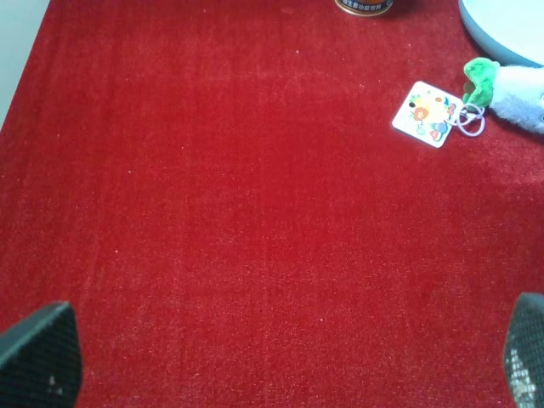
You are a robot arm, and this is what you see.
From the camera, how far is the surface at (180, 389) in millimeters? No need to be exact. 343
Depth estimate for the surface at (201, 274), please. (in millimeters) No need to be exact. 385
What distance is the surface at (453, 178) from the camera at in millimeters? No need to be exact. 439
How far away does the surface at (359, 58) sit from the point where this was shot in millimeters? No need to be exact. 507
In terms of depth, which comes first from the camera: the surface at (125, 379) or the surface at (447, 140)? surface at (125, 379)
